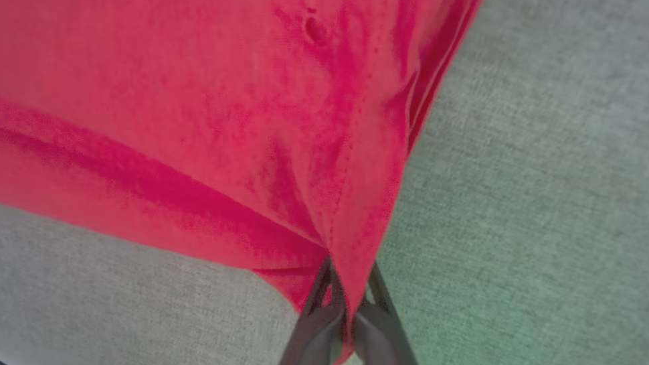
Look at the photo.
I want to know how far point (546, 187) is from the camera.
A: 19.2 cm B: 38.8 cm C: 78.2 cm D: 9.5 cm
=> D: 9.5 cm
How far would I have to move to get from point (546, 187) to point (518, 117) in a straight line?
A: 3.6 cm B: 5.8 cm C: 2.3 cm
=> C: 2.3 cm
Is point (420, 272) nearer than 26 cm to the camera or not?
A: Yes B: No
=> A: Yes
